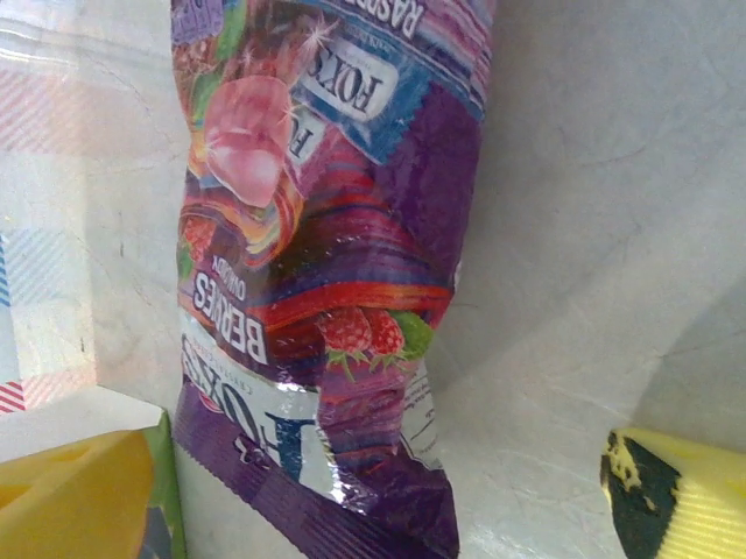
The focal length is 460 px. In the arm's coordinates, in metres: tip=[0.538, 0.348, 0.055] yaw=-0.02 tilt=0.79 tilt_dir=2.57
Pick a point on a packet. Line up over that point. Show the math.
Packet: at (326, 268)
Spot straight below the gripper: (394, 443)
Gap right in the image ~ -0.009 m
Gap up in the image ~ 0.038 m
Image right, in the arm's axes = (cos(yaw), sin(yaw)) = (cos(-0.02), sin(-0.02)) = (1.000, -0.020)
Image up, in the arm's axes = (-sin(yaw), cos(yaw)) = (0.020, 1.000)
Move = gap right * image right + gap up * image up = -0.009 * (1.000, -0.020) + 0.038 * (0.020, 1.000) = (-0.008, 0.038) m
Goal = tip + move = (0.538, 0.348) + (-0.008, 0.038) = (0.530, 0.386) m
Length of the move = sqrt((-0.008)**2 + 0.038**2) = 0.039 m
Already lined up (within 0.02 m)? 0.039 >= 0.02, so no
